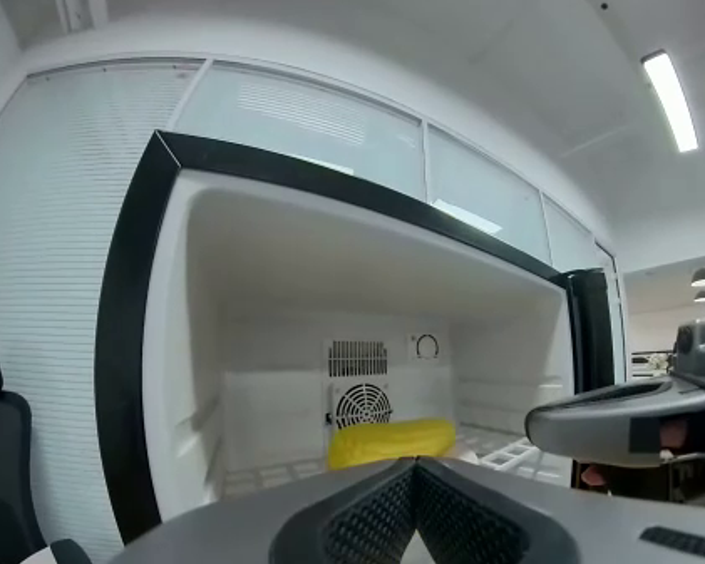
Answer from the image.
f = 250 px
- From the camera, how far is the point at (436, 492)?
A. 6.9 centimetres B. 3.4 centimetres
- A. 6.9 centimetres
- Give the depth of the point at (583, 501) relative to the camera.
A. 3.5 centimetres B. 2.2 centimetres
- A. 3.5 centimetres
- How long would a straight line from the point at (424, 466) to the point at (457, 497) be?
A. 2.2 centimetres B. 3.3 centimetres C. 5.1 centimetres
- A. 2.2 centimetres
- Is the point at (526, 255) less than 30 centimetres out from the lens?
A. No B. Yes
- B. Yes
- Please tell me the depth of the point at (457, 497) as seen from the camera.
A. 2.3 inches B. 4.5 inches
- A. 2.3 inches
